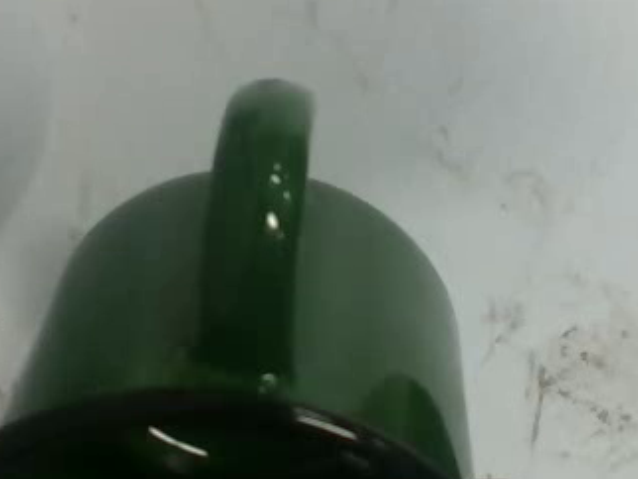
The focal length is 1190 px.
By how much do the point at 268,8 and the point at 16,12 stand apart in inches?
2.32

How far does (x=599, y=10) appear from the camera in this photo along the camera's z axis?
0.288 m

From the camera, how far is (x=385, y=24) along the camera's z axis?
288 mm

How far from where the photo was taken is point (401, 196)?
0.290 m

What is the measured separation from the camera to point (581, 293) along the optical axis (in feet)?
0.965

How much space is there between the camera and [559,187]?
29.2 cm

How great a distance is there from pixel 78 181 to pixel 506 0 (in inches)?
4.33

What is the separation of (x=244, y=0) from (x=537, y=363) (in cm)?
11.3

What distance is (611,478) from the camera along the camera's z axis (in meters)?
0.298

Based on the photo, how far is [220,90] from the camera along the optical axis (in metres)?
0.288

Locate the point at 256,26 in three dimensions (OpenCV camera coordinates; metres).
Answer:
(-0.015, -0.050, 0.287)

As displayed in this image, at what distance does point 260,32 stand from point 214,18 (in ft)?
0.037

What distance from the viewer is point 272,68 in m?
0.288

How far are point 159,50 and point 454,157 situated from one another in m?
0.075

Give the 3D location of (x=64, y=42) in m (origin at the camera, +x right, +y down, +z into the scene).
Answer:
(-0.060, -0.046, 0.286)

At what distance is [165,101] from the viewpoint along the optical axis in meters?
0.288

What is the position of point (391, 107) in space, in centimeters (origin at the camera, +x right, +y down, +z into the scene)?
(1.7, -3.1, 28.9)

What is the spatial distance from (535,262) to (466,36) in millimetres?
57
